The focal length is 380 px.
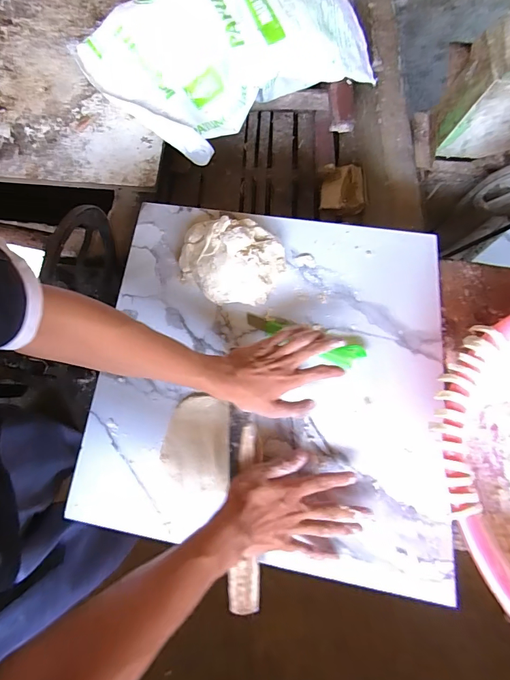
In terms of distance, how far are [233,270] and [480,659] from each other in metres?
1.810

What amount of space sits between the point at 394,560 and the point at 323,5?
1.063 meters

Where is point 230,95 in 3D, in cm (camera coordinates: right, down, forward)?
(-6.3, -59.0, 81.9)

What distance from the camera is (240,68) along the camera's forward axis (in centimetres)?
78.9

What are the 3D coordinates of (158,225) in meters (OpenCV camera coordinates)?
(-0.171, -0.201, 0.610)

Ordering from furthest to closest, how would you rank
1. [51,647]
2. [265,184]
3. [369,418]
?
[265,184], [369,418], [51,647]

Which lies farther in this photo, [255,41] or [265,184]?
[265,184]

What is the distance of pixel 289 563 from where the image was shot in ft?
1.773

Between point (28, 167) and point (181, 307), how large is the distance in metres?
0.622

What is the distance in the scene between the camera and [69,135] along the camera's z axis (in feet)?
2.731

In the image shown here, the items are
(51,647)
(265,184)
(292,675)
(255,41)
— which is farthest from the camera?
(292,675)

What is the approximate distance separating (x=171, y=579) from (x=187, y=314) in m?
0.328

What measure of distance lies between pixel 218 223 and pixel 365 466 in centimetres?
38.7

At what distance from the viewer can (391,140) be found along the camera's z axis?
924mm

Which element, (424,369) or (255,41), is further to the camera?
(255,41)

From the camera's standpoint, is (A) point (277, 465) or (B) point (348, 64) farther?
(B) point (348, 64)

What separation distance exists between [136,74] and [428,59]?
1.156 meters

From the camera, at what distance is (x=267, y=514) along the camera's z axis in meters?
0.496

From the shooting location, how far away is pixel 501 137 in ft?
2.696

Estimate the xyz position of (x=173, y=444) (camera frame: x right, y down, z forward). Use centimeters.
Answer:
(-12.3, 13.7, 54.9)

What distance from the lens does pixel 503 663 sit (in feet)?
5.525

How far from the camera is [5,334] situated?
275 millimetres

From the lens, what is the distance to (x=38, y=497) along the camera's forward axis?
21.79 inches
